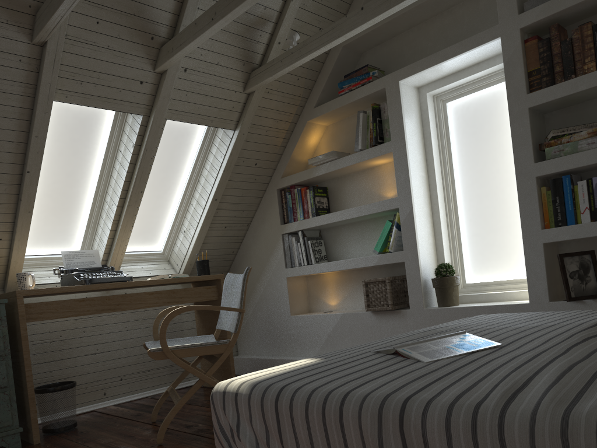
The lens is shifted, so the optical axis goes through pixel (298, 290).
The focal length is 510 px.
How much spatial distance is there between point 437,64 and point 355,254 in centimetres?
129

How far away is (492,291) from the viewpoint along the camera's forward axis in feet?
9.69

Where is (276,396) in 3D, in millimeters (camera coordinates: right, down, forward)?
(-47, 228, 1107)

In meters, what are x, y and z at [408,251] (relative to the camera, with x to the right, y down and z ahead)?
(0.65, -0.23, 3.01)

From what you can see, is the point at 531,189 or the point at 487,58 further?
the point at 487,58

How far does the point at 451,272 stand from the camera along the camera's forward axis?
290 cm

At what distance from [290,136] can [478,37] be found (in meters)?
1.42

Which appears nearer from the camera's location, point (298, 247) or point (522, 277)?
point (522, 277)

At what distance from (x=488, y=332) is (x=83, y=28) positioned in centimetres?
223

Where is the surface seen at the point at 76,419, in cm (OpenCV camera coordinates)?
(-138, 80, 318)

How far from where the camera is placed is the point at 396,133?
3.00 m

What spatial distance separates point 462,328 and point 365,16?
1.63 meters

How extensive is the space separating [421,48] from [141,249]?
2385mm

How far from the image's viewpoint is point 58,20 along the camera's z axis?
214cm

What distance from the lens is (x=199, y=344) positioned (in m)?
2.46

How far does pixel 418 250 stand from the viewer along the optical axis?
2976 millimetres

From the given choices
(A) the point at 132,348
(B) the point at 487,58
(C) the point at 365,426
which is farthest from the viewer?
(A) the point at 132,348

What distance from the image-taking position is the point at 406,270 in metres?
3.04

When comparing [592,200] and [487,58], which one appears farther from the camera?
[487,58]

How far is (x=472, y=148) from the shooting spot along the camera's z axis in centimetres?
306

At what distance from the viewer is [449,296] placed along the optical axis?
9.49 ft

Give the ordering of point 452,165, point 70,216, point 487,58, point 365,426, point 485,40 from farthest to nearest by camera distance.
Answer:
point 70,216 → point 452,165 → point 487,58 → point 485,40 → point 365,426

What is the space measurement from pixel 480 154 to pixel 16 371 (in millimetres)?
2885
